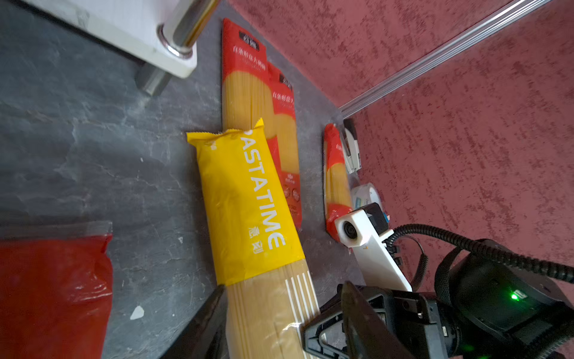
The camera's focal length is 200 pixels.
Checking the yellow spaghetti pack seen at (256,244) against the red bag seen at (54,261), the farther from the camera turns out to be the yellow spaghetti pack.
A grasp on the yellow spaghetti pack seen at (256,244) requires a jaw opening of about 7.8 centimetres.
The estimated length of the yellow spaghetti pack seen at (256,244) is 14.1 centimetres.
